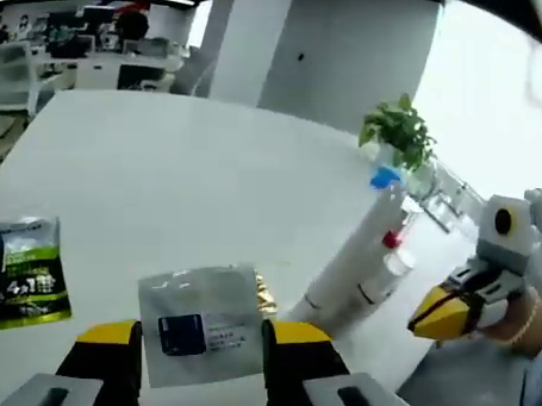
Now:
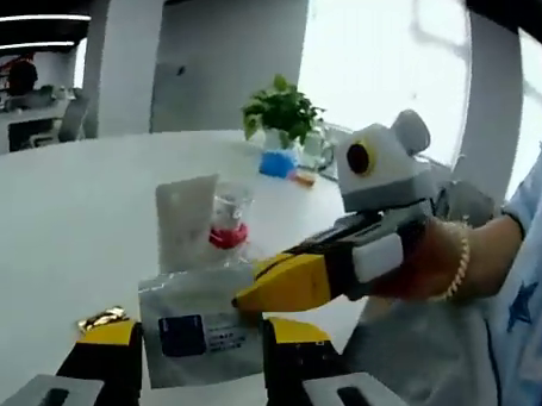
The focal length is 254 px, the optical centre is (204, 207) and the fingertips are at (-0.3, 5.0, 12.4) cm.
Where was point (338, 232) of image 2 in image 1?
[471, 277]
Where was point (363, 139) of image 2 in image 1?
[511, 209]
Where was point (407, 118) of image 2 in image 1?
[537, 200]
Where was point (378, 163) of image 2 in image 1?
[515, 232]
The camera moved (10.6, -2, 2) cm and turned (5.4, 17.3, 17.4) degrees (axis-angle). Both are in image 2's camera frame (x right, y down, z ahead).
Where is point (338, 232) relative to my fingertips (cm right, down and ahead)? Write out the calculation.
Same point in image 1: (471, 277)
Lens distortion: too large to triangulate
Depth by eye ≈ 15.9 cm
Right of the camera ≈ 9.4 cm
Down from the camera ≈ 1.8 cm
From the fingertips = (right, down, depth) - fingertips = (9.4, 1.8, 15.9) - (-0.3, 5.0, 12.4) = (9.7, -3.2, 3.5) cm
Would closing now pinch that exact spot? no
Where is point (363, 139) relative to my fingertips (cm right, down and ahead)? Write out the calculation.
Same point in image 1: (511, 209)
Lens distortion: too large to triangulate
Depth by eye ≈ 15.3 cm
Right of the camera ≈ 11.6 cm
Down from the camera ≈ -4.9 cm
From the fingertips = (right, down, depth) - fingertips = (11.6, -4.9, 15.3) - (-0.3, 5.0, 12.4) = (11.9, -9.9, 2.9) cm
Would closing now pinch that exact spot? no
